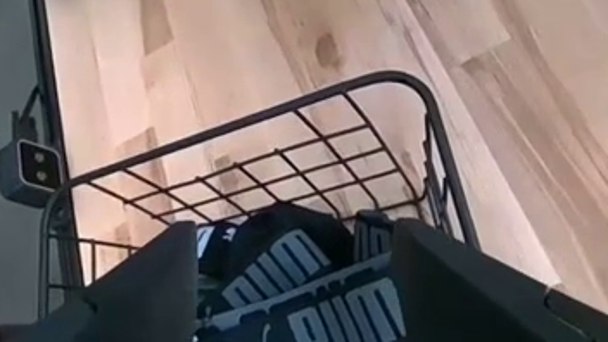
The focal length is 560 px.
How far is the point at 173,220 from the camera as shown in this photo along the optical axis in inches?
16.39

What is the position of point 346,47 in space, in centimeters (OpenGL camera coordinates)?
(3.0, 8.9, -40.2)

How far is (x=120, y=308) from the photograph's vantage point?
0.224 ft

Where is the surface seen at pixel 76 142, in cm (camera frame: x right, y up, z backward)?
(-20.3, 2.5, -48.3)

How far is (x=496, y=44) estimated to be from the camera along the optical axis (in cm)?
36.0

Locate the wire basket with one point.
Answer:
[258, 161]

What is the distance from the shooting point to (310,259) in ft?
0.912

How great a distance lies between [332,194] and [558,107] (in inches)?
5.65

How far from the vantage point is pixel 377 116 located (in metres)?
0.378

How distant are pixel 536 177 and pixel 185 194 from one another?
239 millimetres

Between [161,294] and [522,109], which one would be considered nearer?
[161,294]

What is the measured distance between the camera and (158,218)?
404 mm

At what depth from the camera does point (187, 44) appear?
0.463 metres

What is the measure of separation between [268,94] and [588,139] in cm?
20.9

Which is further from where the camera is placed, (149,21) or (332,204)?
(149,21)

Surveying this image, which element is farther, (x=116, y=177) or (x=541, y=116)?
(x=116, y=177)

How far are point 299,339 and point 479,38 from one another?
0.227 meters

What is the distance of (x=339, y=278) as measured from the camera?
0.815 ft
